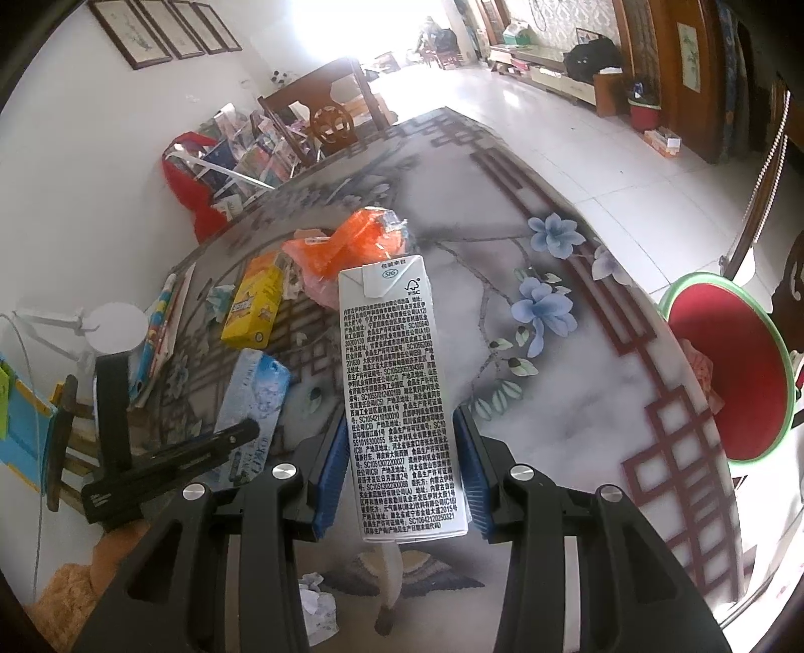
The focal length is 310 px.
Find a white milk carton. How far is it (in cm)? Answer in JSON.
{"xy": [397, 392], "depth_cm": 11.0}
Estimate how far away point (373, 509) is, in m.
0.096
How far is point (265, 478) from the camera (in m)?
0.073
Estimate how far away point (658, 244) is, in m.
0.954
